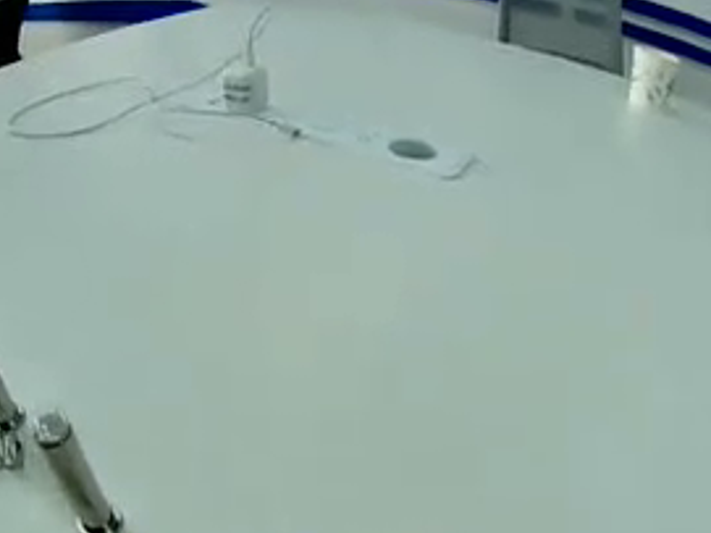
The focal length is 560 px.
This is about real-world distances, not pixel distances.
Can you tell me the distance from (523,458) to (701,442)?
0.322 feet

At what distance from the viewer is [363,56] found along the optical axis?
0.724m

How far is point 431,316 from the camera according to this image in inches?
10.89

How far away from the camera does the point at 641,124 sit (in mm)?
616

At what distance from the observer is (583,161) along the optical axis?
0.478 meters

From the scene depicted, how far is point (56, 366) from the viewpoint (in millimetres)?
225

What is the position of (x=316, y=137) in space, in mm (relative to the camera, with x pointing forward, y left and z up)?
(462, 32, 110)

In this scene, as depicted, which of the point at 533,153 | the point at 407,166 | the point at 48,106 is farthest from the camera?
the point at 48,106

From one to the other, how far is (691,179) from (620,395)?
35.8 cm

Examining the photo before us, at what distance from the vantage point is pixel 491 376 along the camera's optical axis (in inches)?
9.64

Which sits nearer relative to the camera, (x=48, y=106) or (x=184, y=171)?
(x=184, y=171)

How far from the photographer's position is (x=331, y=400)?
0.741 ft

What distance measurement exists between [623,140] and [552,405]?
1.395 feet

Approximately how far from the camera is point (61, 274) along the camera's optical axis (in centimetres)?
28.2

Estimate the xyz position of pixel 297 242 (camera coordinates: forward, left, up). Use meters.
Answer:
(0.324, 0.034, 0.014)

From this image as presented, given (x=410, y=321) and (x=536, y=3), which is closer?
(x=410, y=321)

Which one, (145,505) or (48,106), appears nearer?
(145,505)

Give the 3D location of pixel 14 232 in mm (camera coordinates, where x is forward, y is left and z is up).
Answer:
(316, 225, 26)

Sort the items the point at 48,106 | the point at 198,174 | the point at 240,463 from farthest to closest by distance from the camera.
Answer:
the point at 48,106, the point at 198,174, the point at 240,463

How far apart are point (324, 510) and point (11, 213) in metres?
0.306

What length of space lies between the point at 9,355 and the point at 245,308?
0.122 m

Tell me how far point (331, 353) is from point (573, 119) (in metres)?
0.472

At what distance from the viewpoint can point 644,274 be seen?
1.077ft
